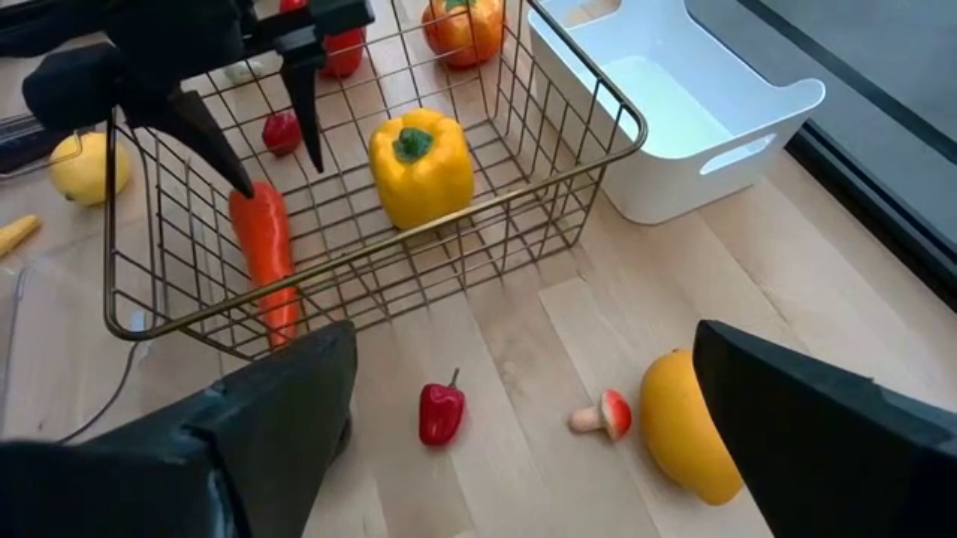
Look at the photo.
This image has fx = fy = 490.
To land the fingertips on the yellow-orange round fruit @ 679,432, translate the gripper 9.4 cm right, 11.4 cm down and 11.3 cm forward.
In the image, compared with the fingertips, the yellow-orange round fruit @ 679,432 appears lower.
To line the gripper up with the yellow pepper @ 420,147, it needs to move 5.0 cm left.
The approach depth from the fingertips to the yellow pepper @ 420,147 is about 23.9 cm.
